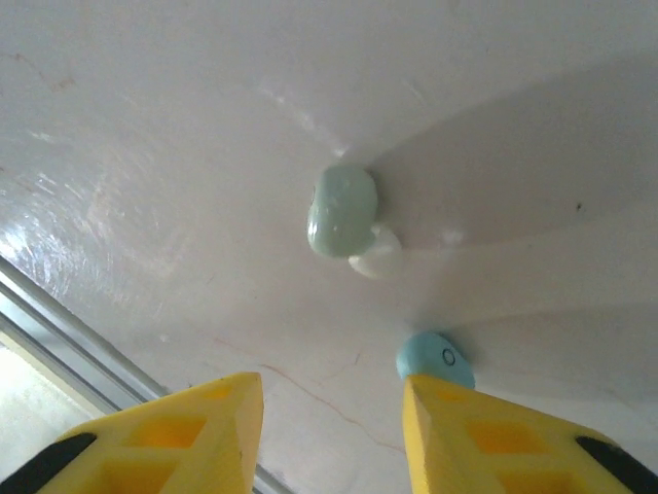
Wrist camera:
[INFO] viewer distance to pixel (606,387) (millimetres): 94
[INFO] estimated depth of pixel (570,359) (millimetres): 95
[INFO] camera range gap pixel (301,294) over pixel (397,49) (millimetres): 42
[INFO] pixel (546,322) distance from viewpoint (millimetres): 92
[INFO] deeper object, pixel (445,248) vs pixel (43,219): pixel (43,219)
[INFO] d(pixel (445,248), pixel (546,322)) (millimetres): 29
